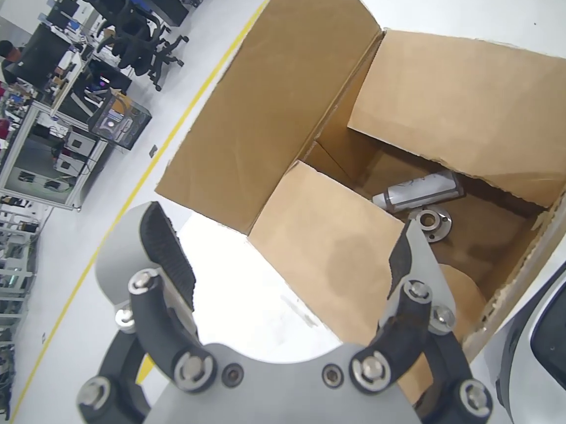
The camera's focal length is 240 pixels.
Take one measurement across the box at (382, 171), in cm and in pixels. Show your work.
Actual size ≈ 30.7 cm
Edge pixels: (303, 301), (464, 39)
Size in pixels = √((464 - 303)² + (301 - 39)²) = 308 px
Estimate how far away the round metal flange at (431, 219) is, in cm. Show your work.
Actual size ≈ 5.0 cm
Edge pixels: (421, 207), (446, 236)
Size in pixels = √((446 - 421)² + (236 - 207)²) = 38 px
Distance from the camera = focal length · actual size / size in pixels = 240 · 5.0 / 38 = 31.6 cm
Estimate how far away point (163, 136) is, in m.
2.253
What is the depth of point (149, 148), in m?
2.352
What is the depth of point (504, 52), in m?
0.193
